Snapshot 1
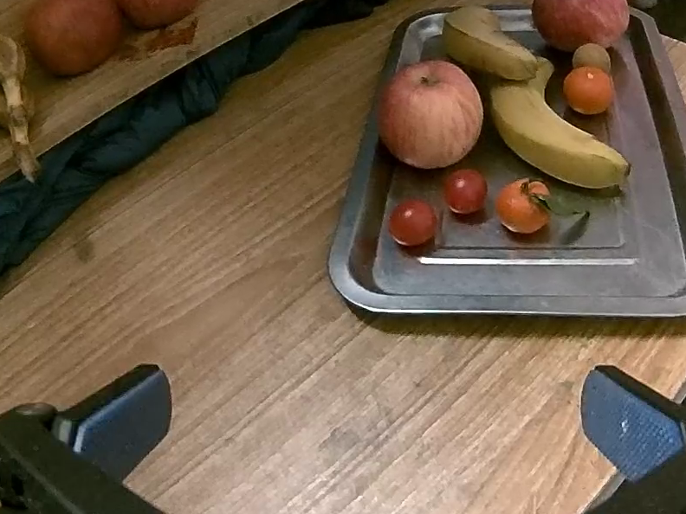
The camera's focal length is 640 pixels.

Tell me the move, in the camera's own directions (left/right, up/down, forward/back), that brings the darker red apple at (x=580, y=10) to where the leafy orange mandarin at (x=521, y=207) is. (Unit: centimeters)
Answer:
6.7 cm left, 13.8 cm down and 8.8 cm back
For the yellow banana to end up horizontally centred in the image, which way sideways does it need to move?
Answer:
left
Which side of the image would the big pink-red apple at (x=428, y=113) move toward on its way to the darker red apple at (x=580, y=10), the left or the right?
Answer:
right
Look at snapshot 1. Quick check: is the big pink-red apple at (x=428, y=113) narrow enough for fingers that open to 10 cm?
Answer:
yes
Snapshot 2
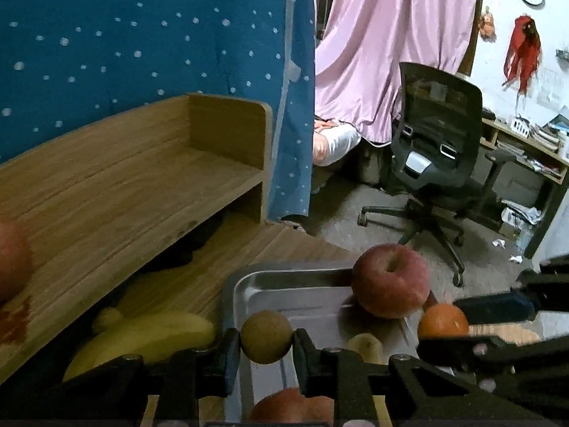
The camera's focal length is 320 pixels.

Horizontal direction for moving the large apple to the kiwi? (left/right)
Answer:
left
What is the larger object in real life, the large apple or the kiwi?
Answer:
the large apple
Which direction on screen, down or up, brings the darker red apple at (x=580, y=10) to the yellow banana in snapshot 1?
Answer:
down
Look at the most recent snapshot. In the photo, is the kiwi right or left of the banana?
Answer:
right
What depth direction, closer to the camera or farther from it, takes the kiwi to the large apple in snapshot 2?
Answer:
farther
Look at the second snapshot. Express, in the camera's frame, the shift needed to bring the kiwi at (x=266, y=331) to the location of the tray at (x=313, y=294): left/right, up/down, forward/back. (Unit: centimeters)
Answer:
4.3 cm right, 0.1 cm up and 14.6 cm forward
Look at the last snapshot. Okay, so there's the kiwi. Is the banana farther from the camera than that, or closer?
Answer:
farther
